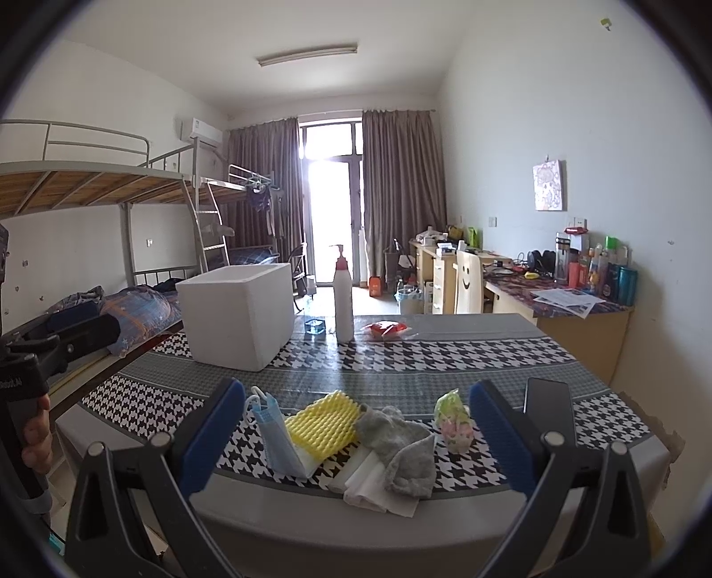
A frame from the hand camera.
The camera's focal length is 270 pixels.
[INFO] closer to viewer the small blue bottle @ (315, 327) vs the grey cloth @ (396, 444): the grey cloth
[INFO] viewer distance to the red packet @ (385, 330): 56.2 cm
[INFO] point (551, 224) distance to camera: 126.2 cm
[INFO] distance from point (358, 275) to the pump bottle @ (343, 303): 367.0 cm
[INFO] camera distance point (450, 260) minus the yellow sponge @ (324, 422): 159.5 cm
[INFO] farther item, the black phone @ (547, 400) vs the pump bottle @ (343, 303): the pump bottle
